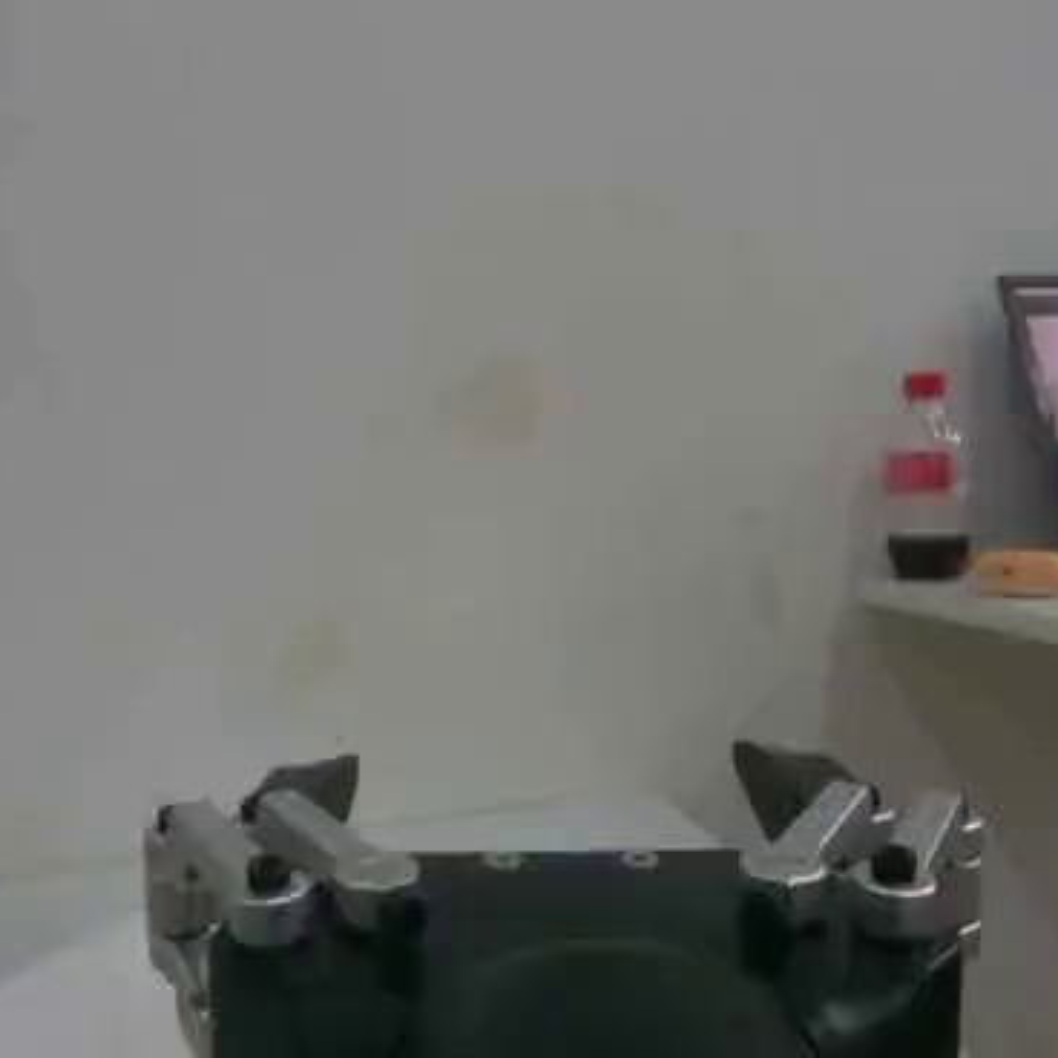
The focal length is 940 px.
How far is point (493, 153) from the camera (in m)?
0.72
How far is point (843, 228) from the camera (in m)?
0.80
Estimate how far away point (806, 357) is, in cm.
79.9
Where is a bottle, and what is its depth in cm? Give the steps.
Location: (921, 472)
Edge pixels: (884, 475), (961, 475)
Apparent span = 961 - 884 = 77 px
True span ≈ 5.8 cm
Depth = focal length * true span / apparent span = 940 * 5.8 / 77 = 70.8 cm
